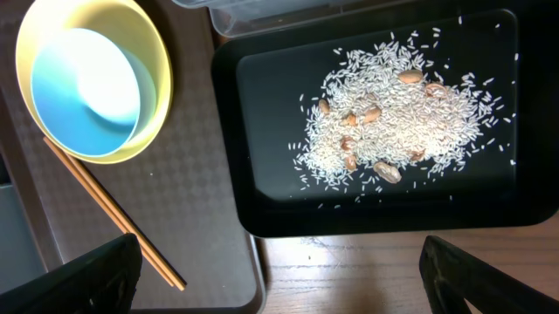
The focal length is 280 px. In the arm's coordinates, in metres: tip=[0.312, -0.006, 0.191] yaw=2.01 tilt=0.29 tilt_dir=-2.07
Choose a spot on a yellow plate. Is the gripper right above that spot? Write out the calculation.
Yellow plate: at (115, 17)
Going straight down, the gripper lands at: (312, 152)
Offset right in the image ~ -0.206 m
Offset up in the image ~ 0.135 m
Image right, in the arm's axes = (cos(yaw), sin(yaw)) = (cos(2.01), sin(2.01)) = (-0.425, 0.905)
Image up, in the arm's axes = (-sin(yaw), cos(yaw)) = (-0.905, -0.425)
Move = offset right * image right + offset up * image up = -0.206 * (-0.425, 0.905) + 0.135 * (-0.905, -0.425) = (-0.035, -0.244) m
Target = tip + move = (0.312, -0.006) + (-0.035, -0.244) = (0.277, -0.250) m
Length of the move = sqrt((-0.035)**2 + (-0.244)**2) = 0.246 m
Lined up (within 0.02 m)? 0.246 >= 0.02, so no
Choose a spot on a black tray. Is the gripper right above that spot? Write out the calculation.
Black tray: at (272, 65)
Going straight down, the gripper lands at: (312, 152)
Offset right in the image ~ -0.040 m
Offset up in the image ~ 0.085 m
Image right, in the arm's axes = (cos(yaw), sin(yaw)) = (cos(2.01), sin(2.01)) = (-0.425, 0.905)
Image up, in the arm's axes = (-sin(yaw), cos(yaw)) = (-0.905, -0.425)
Move = offset right * image right + offset up * image up = -0.040 * (-0.425, 0.905) + 0.085 * (-0.905, -0.425) = (-0.060, -0.072) m
Target = tip + move = (0.312, -0.006) + (-0.060, -0.072) = (0.252, -0.078) m
Length of the move = sqrt((-0.060)**2 + (-0.072)**2) = 0.094 m
Lined up (within 0.02 m)? 0.094 >= 0.02, so no
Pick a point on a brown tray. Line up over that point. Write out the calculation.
Brown tray: at (169, 186)
Going straight down, the gripper lands at: (312, 152)
Offset right in the image ~ -0.162 m
Offset up in the image ~ -0.046 m
Image right, in the arm's axes = (cos(yaw), sin(yaw)) = (cos(2.01), sin(2.01)) = (-0.425, 0.905)
Image up, in the arm's axes = (-sin(yaw), cos(yaw)) = (-0.905, -0.425)
Move = offset right * image right + offset up * image up = -0.162 * (-0.425, 0.905) + (-0.046) * (-0.905, -0.425) = (0.110, -0.127) m
Target = tip + move = (0.312, -0.006) + (0.110, -0.127) = (0.422, -0.133) m
Length of the move = sqrt(0.110**2 + (-0.127)**2) = 0.168 m
Already lined up (within 0.02 m)? 0.168 >= 0.02, so no
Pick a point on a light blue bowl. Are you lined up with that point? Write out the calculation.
Light blue bowl: at (84, 82)
Going straight down, the gripper lands at: (312, 152)
Offset right in the image ~ -0.251 m
Offset up in the image ~ 0.070 m
Image right, in the arm's axes = (cos(yaw), sin(yaw)) = (cos(2.01), sin(2.01)) = (-0.425, 0.905)
Image up, in the arm's axes = (-sin(yaw), cos(yaw)) = (-0.905, -0.425)
Move = offset right * image right + offset up * image up = -0.251 * (-0.425, 0.905) + 0.070 * (-0.905, -0.425) = (0.043, -0.257) m
Target = tip + move = (0.312, -0.006) + (0.043, -0.257) = (0.355, -0.263) m
Length of the move = sqrt(0.043**2 + (-0.257)**2) = 0.261 m
Lined up (within 0.02 m)? 0.261 >= 0.02, so no
